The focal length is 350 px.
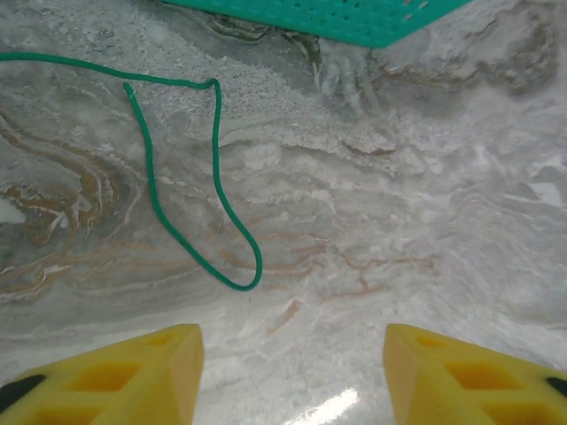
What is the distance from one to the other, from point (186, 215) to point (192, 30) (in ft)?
0.37

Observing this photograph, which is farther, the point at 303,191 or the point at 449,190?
the point at 449,190

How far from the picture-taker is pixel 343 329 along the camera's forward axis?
0.20 m

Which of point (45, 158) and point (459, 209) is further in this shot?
point (459, 209)

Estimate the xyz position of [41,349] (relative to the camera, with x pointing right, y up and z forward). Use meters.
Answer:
(-0.109, -0.061, 0.153)

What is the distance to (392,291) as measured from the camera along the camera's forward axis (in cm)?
21.3

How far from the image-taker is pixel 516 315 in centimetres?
24.0

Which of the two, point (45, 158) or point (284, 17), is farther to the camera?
point (284, 17)

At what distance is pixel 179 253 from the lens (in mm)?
179

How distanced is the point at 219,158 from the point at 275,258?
6.5 centimetres

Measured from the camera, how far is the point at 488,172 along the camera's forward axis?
10.19 inches

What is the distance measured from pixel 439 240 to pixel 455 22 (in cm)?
18.4

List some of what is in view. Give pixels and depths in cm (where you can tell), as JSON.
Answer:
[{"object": "green cable", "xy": [150, 168]}, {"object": "table", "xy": [399, 221], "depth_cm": 22.5}]

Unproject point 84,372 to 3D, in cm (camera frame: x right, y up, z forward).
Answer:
(-4.0, -3.1, 6.7)

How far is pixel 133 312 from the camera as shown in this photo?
0.17 metres

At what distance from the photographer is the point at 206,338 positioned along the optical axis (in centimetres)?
17.5

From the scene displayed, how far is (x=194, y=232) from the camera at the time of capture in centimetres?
18.4

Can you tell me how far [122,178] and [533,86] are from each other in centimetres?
33.2
